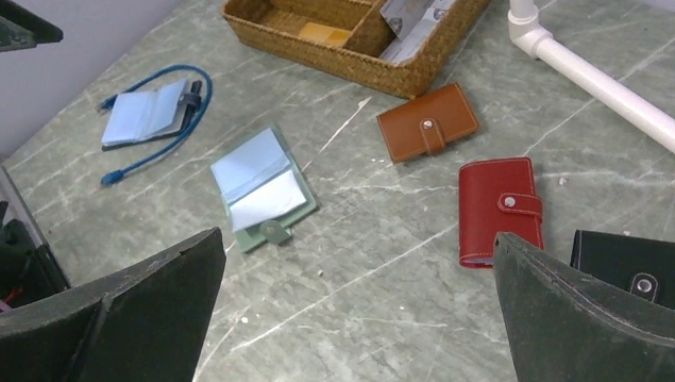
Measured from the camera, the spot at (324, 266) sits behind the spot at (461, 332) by 9 centimetres.
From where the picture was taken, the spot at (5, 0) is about 46 centimetres away.
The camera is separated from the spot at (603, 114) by 46 centimetres.
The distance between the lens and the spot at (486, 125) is 51 centimetres.
